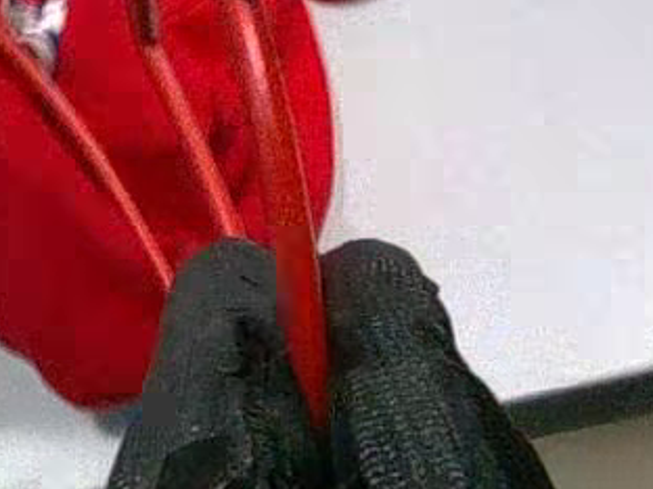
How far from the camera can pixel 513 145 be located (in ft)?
0.928

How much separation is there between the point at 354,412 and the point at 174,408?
0.014 metres

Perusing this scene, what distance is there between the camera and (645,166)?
0.855ft

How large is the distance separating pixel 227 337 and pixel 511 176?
0.213 meters

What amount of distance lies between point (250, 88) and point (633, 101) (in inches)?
9.48

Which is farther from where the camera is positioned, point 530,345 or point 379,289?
point 530,345

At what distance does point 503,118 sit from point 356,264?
229mm

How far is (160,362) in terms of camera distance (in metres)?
0.071

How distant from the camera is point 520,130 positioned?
288mm

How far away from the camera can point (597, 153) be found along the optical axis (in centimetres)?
27.1

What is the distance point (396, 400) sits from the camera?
0.064 m

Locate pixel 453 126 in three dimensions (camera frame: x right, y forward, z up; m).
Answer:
(0.043, 0.299, 0.041)

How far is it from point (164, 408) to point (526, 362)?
0.534 ft

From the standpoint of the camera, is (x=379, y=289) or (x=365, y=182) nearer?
(x=379, y=289)

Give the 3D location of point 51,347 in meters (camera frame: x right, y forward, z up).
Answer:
(-0.078, 0.236, -0.030)

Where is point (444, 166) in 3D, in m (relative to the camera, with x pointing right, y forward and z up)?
(0.038, 0.282, 0.026)

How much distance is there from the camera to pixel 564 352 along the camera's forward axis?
215mm

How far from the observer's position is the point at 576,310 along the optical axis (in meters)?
0.224

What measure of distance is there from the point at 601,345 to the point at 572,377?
0.038 ft

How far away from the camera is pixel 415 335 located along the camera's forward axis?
2.76 inches
